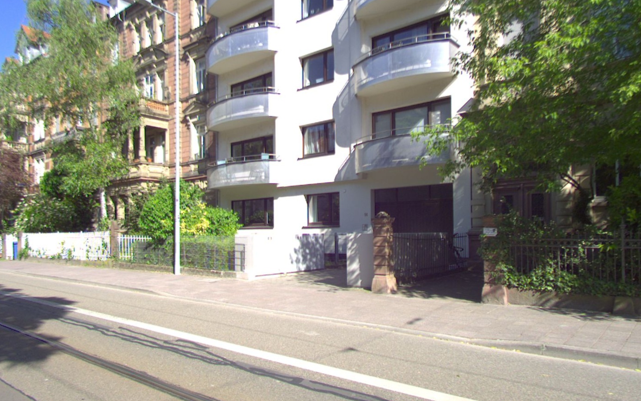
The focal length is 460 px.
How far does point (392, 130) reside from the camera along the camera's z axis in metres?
17.5

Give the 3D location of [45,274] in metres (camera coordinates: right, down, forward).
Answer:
(-10.55, 2.73, 17.16)

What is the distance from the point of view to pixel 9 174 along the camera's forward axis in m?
32.6

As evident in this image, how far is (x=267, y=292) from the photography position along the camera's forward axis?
11331mm

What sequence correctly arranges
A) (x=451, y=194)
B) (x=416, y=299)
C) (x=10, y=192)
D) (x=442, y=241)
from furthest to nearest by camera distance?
(x=10, y=192) → (x=451, y=194) → (x=442, y=241) → (x=416, y=299)

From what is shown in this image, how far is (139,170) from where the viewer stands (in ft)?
81.4

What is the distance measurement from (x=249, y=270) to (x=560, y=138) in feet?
28.7

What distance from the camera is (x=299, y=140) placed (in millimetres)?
19806

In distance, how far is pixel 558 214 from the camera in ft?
44.2

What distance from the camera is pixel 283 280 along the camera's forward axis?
1363 cm

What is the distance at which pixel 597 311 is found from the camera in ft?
25.9

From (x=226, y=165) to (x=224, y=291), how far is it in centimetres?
1221

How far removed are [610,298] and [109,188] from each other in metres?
25.8

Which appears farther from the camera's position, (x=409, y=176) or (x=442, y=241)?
(x=409, y=176)

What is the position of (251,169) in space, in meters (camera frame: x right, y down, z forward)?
(-3.07, -1.35, 20.31)

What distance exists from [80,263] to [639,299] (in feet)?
66.9

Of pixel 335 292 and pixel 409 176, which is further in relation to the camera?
pixel 409 176

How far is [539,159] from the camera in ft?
30.4

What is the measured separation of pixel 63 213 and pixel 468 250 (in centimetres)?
2625

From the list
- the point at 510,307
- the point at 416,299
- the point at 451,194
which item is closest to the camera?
the point at 510,307

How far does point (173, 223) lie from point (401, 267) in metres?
8.53

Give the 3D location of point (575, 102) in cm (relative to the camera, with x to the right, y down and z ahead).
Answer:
(422, -157, 793)

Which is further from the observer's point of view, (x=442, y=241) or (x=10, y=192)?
(x=10, y=192)
